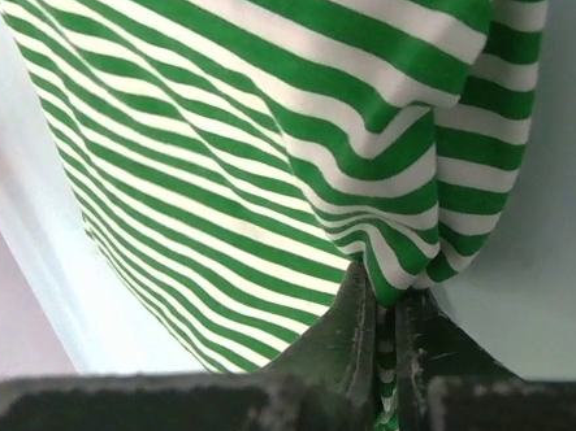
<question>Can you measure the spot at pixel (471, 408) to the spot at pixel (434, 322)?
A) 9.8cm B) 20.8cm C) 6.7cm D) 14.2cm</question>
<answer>C</answer>
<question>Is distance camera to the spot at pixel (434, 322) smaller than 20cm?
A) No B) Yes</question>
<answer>B</answer>
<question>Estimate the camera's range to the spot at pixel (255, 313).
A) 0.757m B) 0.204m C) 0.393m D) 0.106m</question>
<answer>B</answer>
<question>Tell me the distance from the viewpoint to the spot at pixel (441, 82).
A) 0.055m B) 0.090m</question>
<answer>B</answer>
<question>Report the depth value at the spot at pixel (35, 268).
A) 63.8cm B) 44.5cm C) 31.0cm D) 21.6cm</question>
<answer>A</answer>
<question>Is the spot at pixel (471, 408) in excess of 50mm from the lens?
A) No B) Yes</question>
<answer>A</answer>
